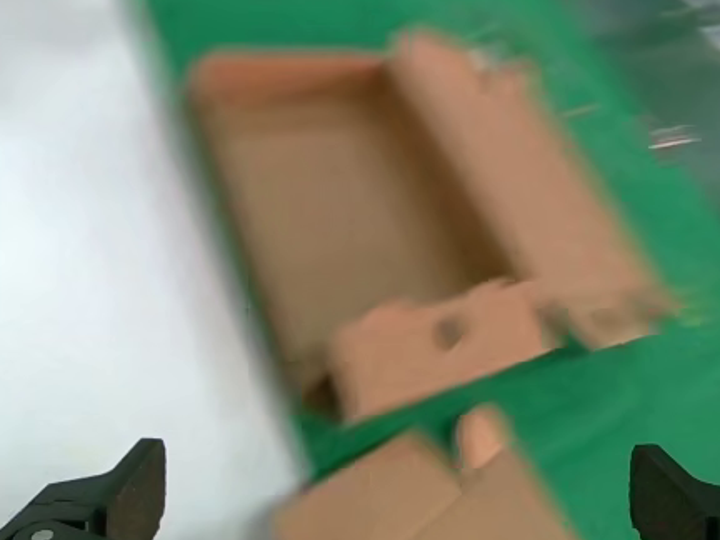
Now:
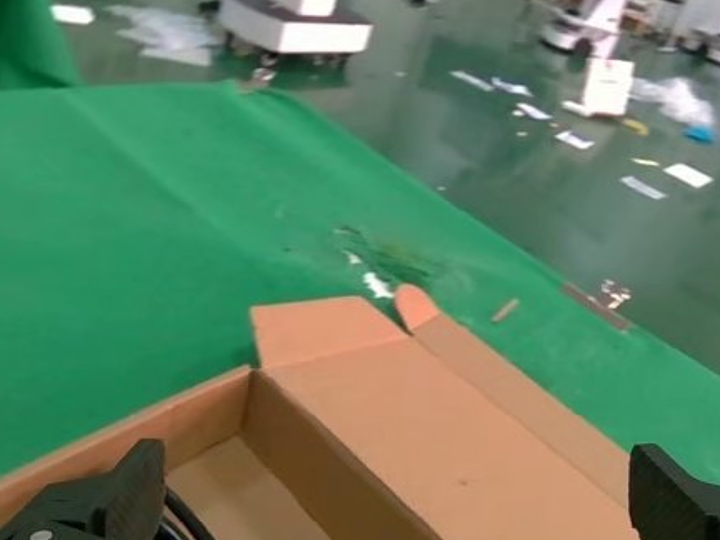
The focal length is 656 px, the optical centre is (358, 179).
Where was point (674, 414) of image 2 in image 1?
[665, 223]
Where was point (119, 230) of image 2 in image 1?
out of view
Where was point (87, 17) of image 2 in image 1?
out of view
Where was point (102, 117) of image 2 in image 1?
out of view
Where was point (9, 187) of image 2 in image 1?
out of view
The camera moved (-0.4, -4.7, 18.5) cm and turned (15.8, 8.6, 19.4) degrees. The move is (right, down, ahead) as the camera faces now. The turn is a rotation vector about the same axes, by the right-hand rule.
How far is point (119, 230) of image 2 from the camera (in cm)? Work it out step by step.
Match in image 1: out of view, so can't triangulate
Estimated depth ≈ 53.3 cm
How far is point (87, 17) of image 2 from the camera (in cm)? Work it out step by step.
Match in image 1: out of view, so can't triangulate
Estimated depth ≈ 309.1 cm
